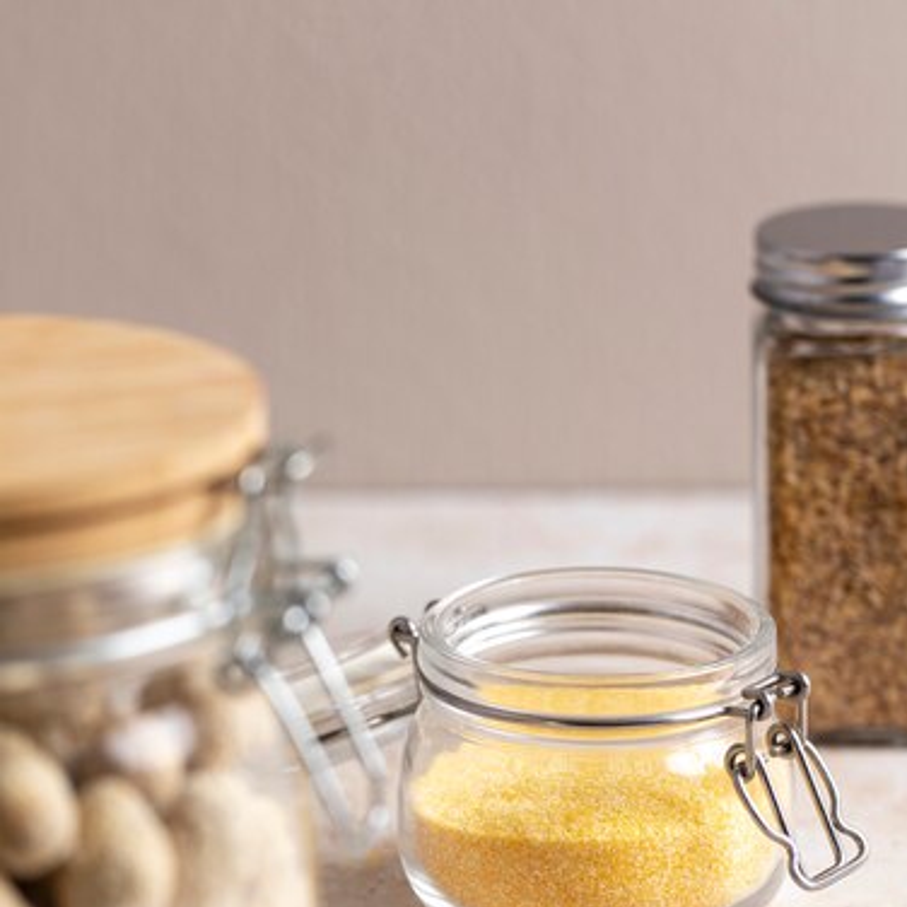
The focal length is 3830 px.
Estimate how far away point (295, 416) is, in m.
0.997
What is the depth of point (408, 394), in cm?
99.5
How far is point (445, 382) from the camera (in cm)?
99.2
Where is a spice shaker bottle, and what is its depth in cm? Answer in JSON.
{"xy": [864, 464], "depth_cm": 77.5}
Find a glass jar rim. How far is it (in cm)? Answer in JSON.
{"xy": [580, 618], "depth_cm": 73.0}
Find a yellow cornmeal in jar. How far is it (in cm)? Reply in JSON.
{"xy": [589, 828], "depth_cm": 67.7}
